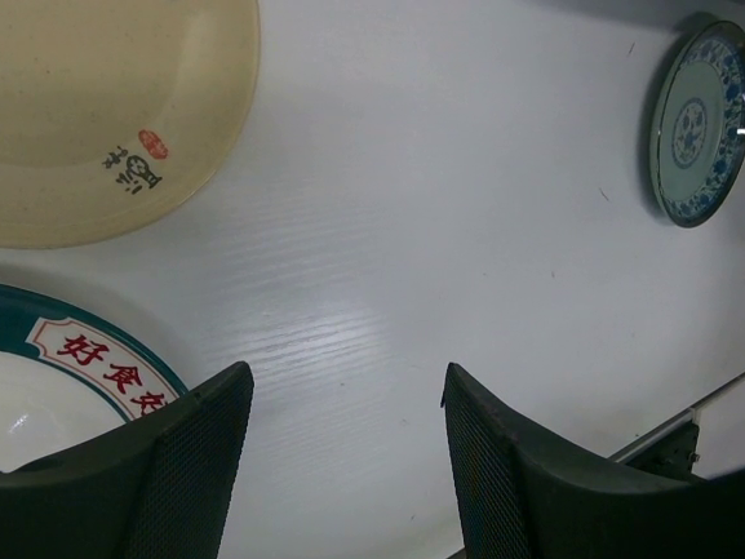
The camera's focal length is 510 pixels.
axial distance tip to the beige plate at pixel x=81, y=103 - 8.3 cm.
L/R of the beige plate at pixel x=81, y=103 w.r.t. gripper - Left.
